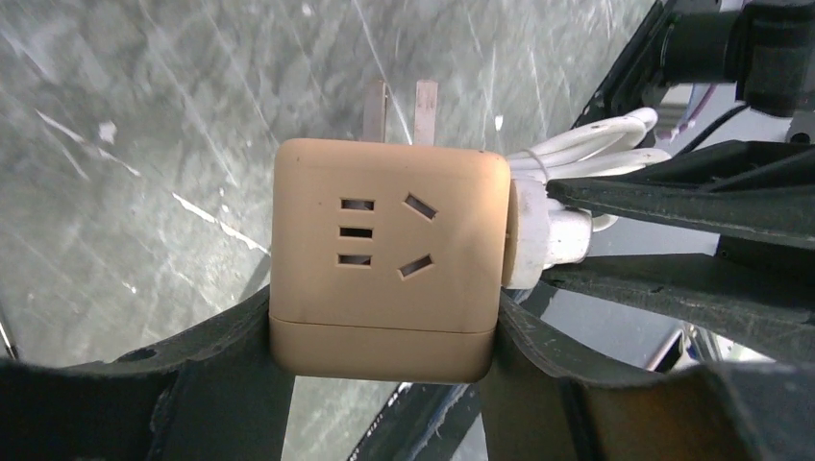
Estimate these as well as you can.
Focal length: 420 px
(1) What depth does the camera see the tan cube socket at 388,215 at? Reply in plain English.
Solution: Measured from the camera, the tan cube socket at 388,215 is 3.6 in away.
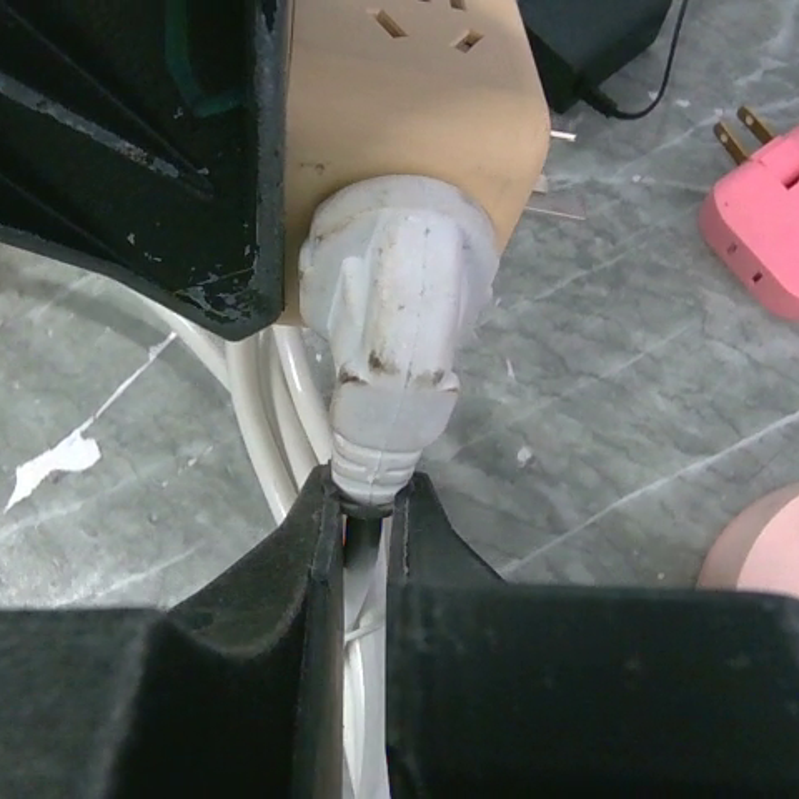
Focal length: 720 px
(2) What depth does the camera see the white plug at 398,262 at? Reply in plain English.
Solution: Measured from the camera, the white plug at 398,262 is 4.2 in away.
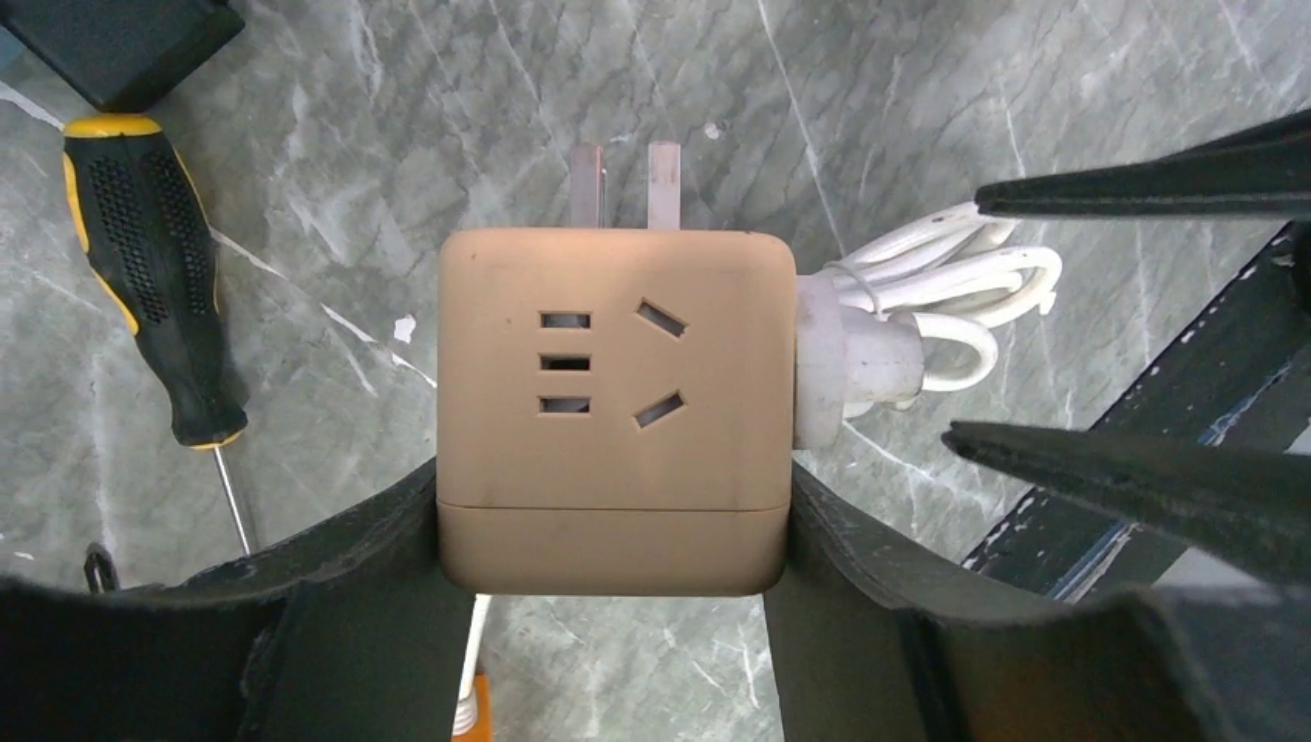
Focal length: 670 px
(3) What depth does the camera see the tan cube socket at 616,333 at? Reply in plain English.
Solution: Measured from the camera, the tan cube socket at 616,333 is 3.9 in away.
